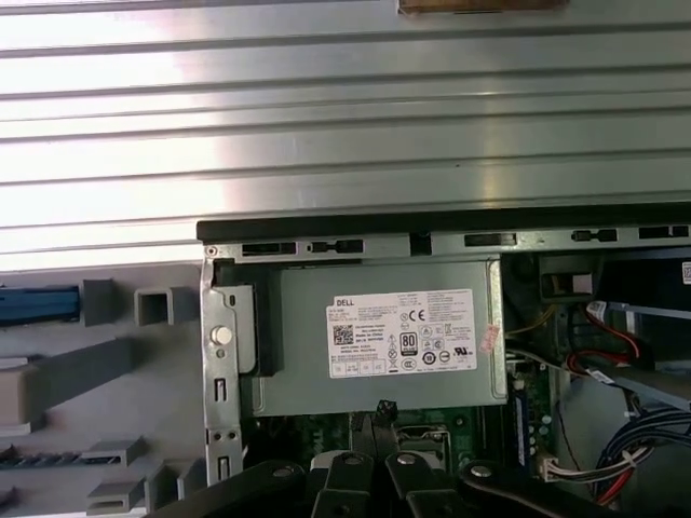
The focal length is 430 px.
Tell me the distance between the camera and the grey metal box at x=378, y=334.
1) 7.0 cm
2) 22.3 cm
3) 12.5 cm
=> 2) 22.3 cm
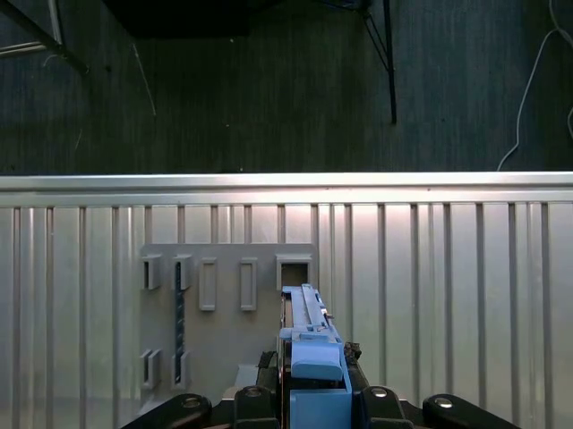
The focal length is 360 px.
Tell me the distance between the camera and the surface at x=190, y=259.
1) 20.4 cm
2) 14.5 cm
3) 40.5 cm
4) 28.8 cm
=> 3) 40.5 cm
